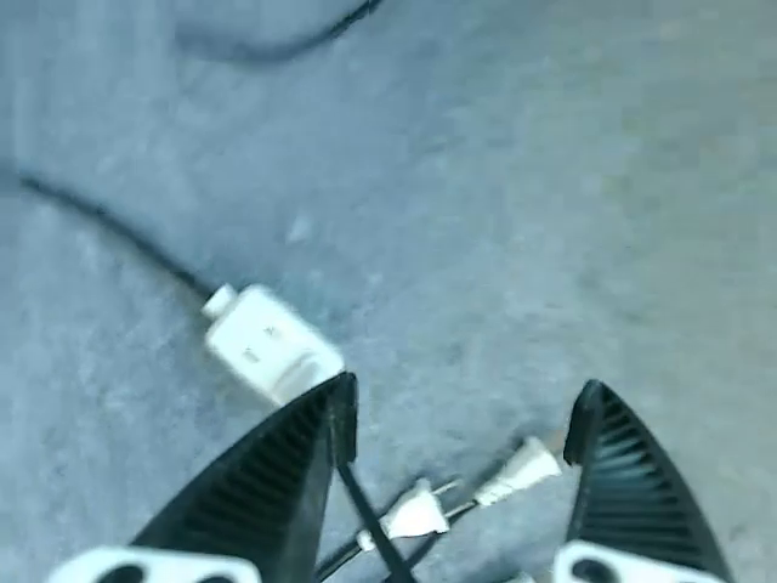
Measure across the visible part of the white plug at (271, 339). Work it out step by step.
Actual size ≈ 3.3 cm
Endpoints: (239, 377), (295, 312)
Apparent size = sqrt((295 - 239)^2 + (377 - 312)^2) = 86 px
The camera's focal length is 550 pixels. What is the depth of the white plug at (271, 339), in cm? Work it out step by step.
Distance = focal length * actual size / apparent size = 550 * 3.3 / 86 = 21.1 cm
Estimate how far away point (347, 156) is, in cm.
21.8
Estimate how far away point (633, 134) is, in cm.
23.6
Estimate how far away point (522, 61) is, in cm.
22.1
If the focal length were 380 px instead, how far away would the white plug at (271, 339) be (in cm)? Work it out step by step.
Distance = focal length * actual size / apparent size = 380 * 3.3 / 86 = 14.6 cm
